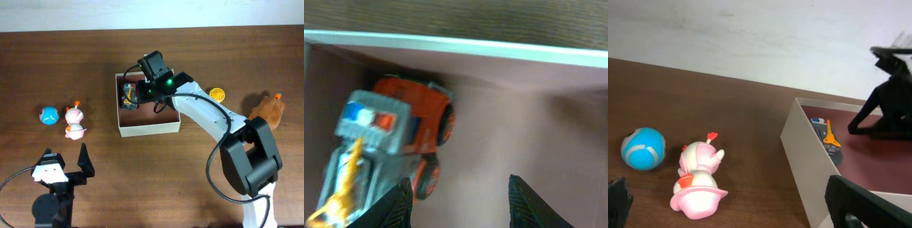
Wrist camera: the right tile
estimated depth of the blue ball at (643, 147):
10.4 inches.
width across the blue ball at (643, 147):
2.2 inches.
